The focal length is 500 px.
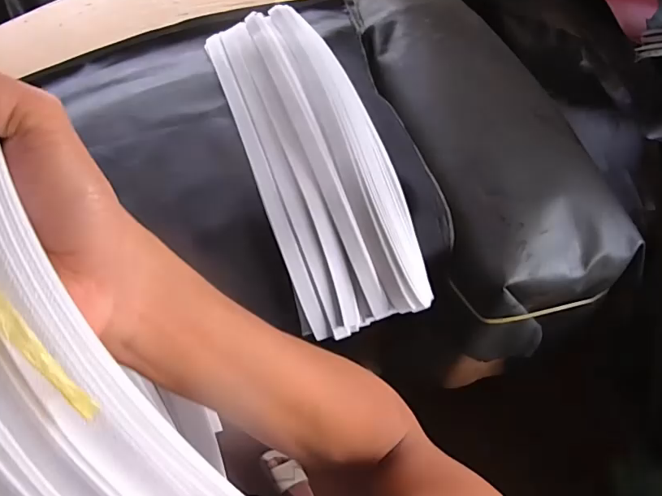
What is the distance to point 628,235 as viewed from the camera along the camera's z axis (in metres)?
0.765

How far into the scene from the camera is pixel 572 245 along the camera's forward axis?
0.737 m

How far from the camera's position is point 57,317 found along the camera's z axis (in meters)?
0.142

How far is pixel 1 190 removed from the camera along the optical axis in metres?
0.139

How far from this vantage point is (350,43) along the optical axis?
0.983 meters

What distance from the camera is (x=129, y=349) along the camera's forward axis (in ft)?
0.622

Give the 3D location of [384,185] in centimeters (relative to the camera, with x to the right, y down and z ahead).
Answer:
(7.7, -8.9, 71.0)

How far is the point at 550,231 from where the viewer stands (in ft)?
2.389

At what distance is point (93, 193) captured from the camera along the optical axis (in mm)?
163

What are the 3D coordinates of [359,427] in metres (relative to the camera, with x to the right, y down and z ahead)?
(0.019, 0.105, 0.281)

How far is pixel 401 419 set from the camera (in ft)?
1.002

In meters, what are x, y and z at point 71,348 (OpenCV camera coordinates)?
(-0.084, 0.031, 0.144)

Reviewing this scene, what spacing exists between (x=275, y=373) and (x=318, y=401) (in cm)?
3.6

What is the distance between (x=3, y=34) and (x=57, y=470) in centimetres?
154.2

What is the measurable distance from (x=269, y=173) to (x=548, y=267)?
44.4 centimetres
